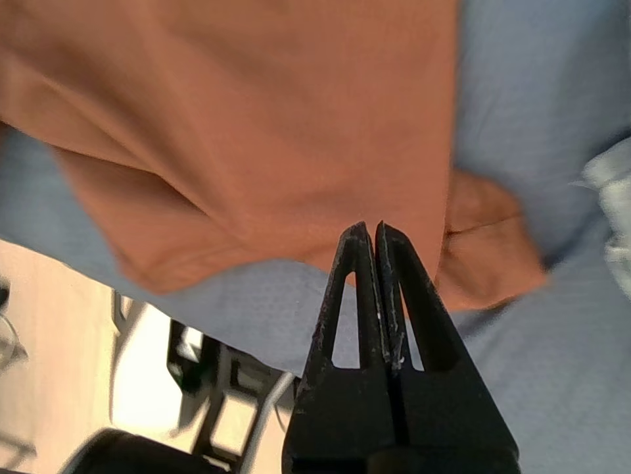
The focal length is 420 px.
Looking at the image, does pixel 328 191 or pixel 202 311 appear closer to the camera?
pixel 328 191

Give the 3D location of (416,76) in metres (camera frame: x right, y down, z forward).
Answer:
(0.051, -0.081, 0.211)

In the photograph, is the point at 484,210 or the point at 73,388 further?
the point at 73,388

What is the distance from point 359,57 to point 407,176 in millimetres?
65

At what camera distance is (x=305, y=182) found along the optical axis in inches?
9.09

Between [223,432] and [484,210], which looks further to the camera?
[223,432]

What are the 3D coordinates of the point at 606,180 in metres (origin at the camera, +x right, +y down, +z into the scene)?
(0.149, -0.029, 0.206)

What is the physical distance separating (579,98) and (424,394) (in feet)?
0.653

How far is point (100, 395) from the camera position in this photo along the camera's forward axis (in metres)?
1.317

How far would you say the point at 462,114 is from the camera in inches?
8.84

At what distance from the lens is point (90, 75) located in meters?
0.248

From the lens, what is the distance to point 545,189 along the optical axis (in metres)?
0.228

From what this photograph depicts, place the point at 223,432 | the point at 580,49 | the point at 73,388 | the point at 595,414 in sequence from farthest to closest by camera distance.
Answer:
1. the point at 73,388
2. the point at 223,432
3. the point at 595,414
4. the point at 580,49

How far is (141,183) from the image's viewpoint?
0.882ft

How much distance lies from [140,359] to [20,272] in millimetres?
666

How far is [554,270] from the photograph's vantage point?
0.243 metres

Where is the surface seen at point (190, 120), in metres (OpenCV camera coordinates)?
(-0.065, -0.061, 0.223)

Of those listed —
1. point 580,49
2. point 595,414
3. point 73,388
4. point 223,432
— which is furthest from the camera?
point 73,388

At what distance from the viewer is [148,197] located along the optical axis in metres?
0.264

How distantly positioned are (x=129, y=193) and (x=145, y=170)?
0.68 inches

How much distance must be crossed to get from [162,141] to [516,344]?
0.254 metres

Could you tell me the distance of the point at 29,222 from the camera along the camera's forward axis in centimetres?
33.5

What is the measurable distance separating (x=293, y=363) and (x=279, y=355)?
14mm
